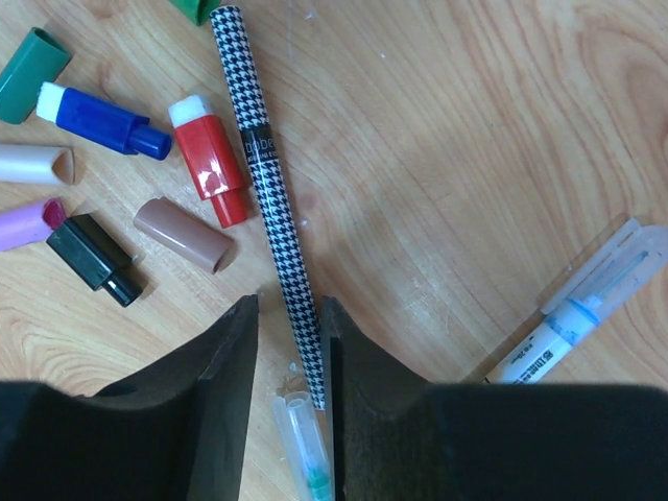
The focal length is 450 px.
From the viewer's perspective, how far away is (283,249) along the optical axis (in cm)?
14.0

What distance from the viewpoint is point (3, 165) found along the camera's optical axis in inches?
5.39

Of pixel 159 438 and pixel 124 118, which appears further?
pixel 124 118

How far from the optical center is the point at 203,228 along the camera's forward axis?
0.14 m

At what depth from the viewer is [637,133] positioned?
13.7 cm

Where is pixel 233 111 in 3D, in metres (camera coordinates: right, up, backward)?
(-0.032, 0.044, -0.141)

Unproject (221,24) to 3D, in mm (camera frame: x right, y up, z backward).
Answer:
(-32, 65, -126)

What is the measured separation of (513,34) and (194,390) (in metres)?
0.13

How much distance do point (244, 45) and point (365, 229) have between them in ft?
0.22

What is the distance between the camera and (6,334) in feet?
0.52

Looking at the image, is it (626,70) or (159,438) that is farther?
(626,70)

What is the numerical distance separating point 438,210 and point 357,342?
62 mm

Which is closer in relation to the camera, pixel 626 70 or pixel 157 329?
pixel 626 70

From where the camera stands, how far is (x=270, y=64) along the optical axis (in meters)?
0.14

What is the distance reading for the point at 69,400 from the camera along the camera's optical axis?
1.50 inches

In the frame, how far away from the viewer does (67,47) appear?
0.14 metres

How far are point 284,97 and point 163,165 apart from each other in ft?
0.15
